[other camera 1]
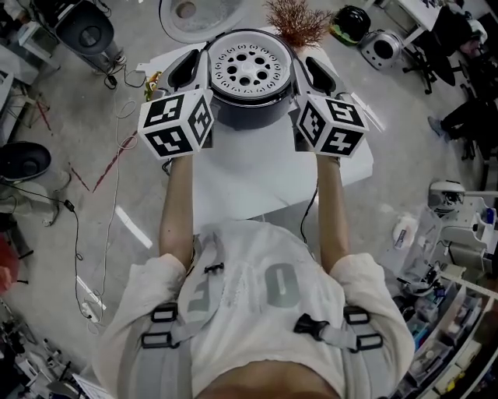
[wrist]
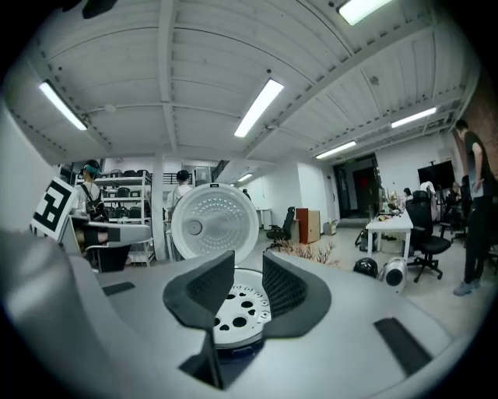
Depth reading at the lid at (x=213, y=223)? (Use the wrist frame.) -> Depth: 0.35 meters.
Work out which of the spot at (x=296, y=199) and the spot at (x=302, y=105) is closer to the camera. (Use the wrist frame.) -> The closer one is the spot at (x=302, y=105).
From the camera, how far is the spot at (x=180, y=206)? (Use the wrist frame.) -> About 0.32 meters from the camera.
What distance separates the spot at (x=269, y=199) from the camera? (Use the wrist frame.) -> The spot at (x=269, y=199) sits about 4.25 meters away.
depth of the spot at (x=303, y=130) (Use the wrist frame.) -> I'd say 2.48 meters.
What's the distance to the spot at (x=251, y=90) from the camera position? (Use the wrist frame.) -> It's about 1.43 meters away.
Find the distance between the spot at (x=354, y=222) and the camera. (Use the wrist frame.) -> Roughly 3.43 meters from the viewpoint.
